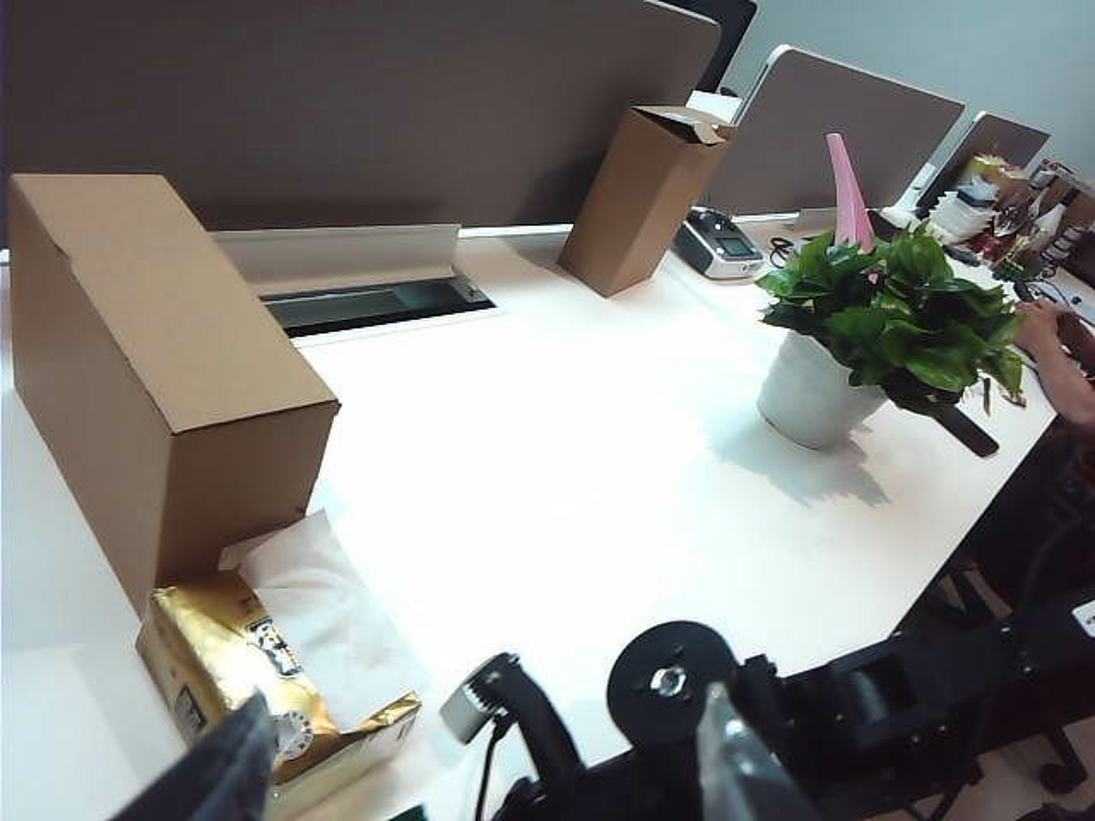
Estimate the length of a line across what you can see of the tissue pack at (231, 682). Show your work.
True span ≈ 15.0 cm
Edges: (143, 622), (364, 771)
Span in the image = √((364 − 143)² + (771 − 622)²) = 267 px
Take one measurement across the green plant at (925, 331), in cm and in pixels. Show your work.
True span ≈ 30.3 cm
Edges: (806, 246), (1015, 396)
Span in the image = √((1015 − 806)² + (396 − 246)²) = 257 px
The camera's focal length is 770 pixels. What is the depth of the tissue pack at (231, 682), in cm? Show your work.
Depth = focal length × true span / span in the image = 770 × 15.0 / 267 = 43.3 cm
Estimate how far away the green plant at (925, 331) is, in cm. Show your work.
Depth = focal length × true span / span in the image = 770 × 30.3 / 257 = 90.8 cm
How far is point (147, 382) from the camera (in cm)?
38.9
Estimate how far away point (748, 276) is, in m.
1.416
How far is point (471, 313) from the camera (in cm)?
92.1
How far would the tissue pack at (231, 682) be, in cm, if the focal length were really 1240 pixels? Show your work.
Depth = focal length × true span / span in the image = 1240 × 15.0 / 267 = 69.7 cm
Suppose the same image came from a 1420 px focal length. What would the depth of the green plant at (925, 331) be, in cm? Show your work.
Depth = focal length × true span / span in the image = 1420 × 30.3 / 257 = 167.4 cm
